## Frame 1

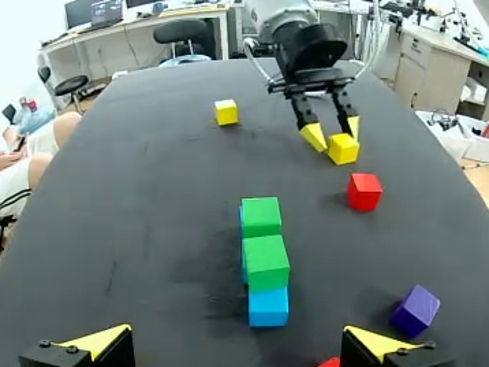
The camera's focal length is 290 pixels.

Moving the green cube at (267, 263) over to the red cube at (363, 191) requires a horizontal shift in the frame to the right.
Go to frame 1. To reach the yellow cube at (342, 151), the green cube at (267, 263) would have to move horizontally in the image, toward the right.
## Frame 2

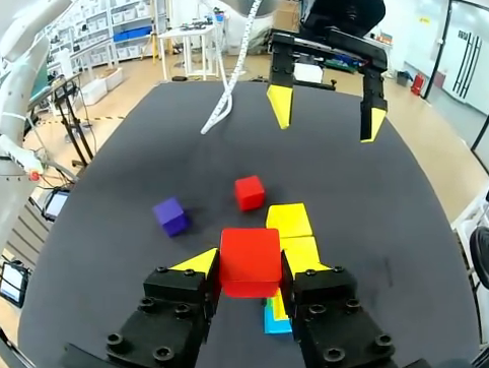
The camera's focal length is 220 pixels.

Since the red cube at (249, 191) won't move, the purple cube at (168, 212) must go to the right in the image to meet it.
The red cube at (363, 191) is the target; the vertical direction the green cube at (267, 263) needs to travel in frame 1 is up.
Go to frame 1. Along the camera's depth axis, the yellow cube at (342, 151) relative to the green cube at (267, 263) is farther.
